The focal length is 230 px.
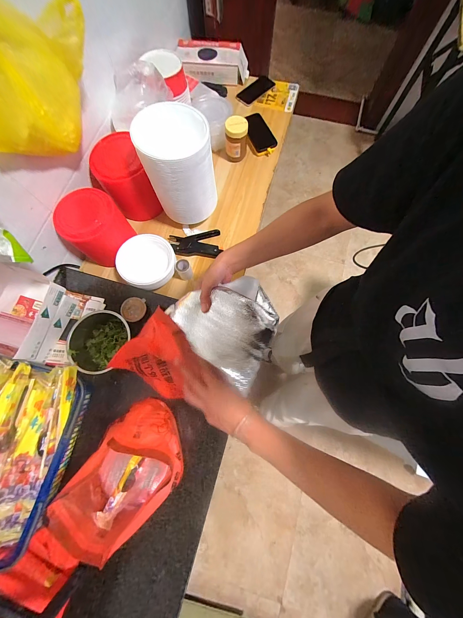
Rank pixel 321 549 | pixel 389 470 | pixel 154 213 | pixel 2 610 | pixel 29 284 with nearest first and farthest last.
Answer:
pixel 2 610, pixel 29 284, pixel 154 213, pixel 321 549, pixel 389 470

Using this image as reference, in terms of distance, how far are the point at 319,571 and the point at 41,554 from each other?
1183mm

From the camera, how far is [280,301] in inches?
57.49

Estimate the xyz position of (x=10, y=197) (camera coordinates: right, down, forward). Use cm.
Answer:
(-48.5, -24.6, 50.6)

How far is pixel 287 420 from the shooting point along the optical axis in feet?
3.32

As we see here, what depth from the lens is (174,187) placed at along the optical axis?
565 mm

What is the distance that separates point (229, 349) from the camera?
435 mm

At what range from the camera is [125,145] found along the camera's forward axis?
623 millimetres

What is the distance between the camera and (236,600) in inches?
41.62

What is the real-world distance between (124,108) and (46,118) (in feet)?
0.77

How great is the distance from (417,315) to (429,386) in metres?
0.07

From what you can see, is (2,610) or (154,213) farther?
(154,213)

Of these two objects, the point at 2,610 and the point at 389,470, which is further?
the point at 389,470

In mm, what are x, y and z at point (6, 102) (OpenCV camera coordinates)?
(-381, -350, 390)

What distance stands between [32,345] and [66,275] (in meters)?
0.21

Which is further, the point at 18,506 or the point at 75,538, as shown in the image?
the point at 18,506

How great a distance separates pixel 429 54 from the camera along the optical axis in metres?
1.14

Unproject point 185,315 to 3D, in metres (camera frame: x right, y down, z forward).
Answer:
(-0.089, 0.013, 0.451)

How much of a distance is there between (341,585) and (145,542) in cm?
112.6

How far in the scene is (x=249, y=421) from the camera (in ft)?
1.18

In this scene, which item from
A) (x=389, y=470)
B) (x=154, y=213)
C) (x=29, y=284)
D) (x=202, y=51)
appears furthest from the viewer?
(x=389, y=470)

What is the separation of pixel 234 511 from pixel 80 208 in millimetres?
1430

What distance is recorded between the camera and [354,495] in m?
0.29
